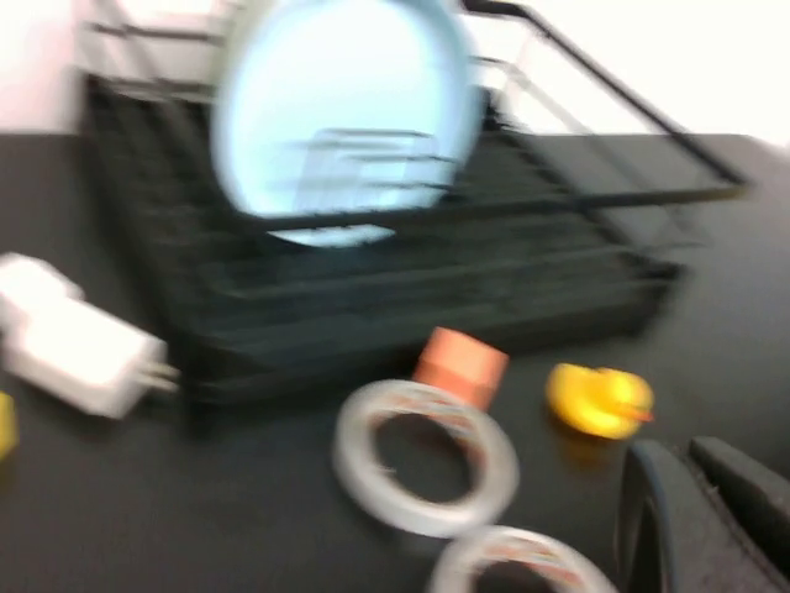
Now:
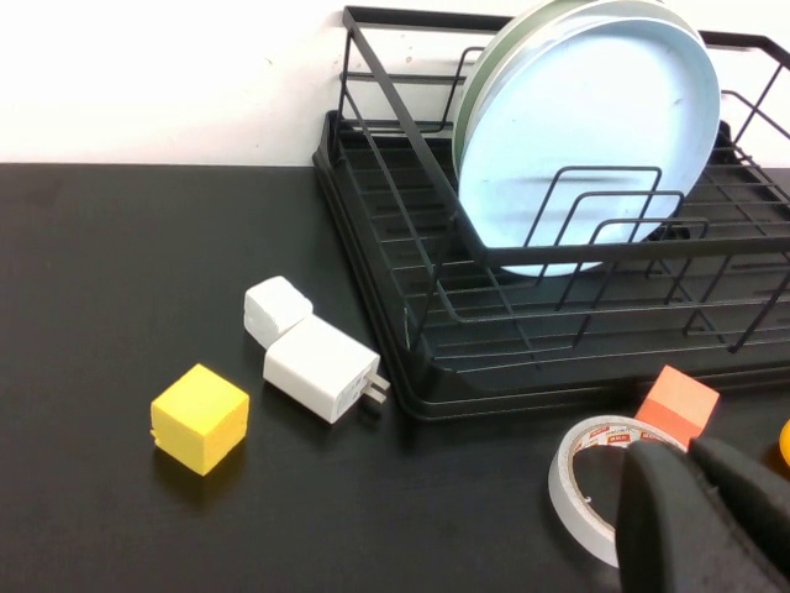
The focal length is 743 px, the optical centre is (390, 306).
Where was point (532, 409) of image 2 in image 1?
[326, 382]
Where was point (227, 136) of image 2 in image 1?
out of view
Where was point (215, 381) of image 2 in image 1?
out of view
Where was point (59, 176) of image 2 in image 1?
out of view
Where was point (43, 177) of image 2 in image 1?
out of view
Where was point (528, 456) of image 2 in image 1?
[322, 430]
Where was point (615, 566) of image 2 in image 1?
[406, 530]
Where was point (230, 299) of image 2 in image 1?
out of view
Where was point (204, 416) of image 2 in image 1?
out of view
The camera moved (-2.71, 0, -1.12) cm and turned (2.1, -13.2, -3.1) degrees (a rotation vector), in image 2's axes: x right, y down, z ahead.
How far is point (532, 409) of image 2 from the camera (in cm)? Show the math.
Match in image 1: (326, 382)
Lens distortion: small
With the camera's turn undone = (326, 382) rotated by (-2.1, 13.2, 3.1) degrees = (493, 411)
Shift in x = 493 - 532 = -39 px
Pixels from centre = 493 - 390 = 103 px
Depth = (focal length × move right - pixels from centre × move ahead) / shift = (743 × (-2.71) - 103 × (-1.12)) / (-39) = (-2013.53 - (-115.36)) / (-39) = -1898.17 / (-39) = 48.7 cm
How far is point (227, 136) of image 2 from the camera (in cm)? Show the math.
Match in image 1: out of view, so can't triangulate
Estimated depth ≈ 65.2 cm
